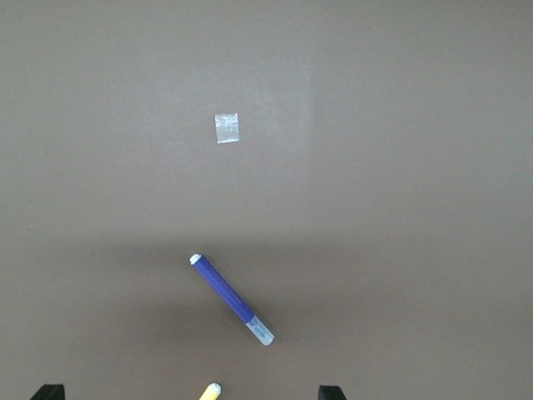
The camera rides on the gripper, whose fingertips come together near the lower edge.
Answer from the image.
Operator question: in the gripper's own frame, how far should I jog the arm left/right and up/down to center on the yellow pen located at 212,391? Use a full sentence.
Aligning the claw with the yellow pen located at 212,391 in the gripper frame takes 0.1 centimetres to the right and 15.1 centimetres down.

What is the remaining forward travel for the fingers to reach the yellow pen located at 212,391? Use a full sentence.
The gripper's remaining advance to be level with the yellow pen located at 212,391 is 32.2 centimetres.

